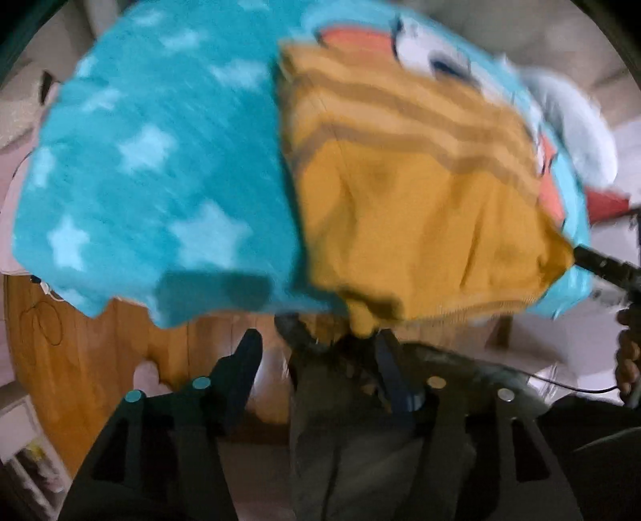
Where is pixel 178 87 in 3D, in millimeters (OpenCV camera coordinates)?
(-130, -162, 150)

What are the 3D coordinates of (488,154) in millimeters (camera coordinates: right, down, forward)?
(161, -109, 178)

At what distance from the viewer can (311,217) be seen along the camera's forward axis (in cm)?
15.2

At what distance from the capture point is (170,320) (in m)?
0.20

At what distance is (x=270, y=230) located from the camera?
0.18 metres

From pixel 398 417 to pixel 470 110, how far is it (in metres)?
0.29

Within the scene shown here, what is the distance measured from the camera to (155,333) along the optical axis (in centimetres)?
75.5

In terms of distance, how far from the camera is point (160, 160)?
15.4 cm

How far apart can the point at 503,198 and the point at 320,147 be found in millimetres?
166

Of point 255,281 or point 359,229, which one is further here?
point 255,281

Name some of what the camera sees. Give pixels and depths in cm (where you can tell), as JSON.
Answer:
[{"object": "white pillow", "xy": [573, 132]}, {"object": "wooden floor", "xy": [80, 341]}, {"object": "mustard-yellow knit sweater", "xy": [421, 209], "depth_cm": 15.2}, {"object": "teal cartoon blanket", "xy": [160, 180], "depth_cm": 15.4}]

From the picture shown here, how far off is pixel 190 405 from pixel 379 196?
0.472 ft

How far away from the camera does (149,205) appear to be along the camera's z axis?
0.492ft

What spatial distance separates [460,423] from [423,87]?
0.26 metres

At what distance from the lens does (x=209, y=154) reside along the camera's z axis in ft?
0.55

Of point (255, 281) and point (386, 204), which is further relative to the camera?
point (255, 281)

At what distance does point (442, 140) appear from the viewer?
0.573 feet
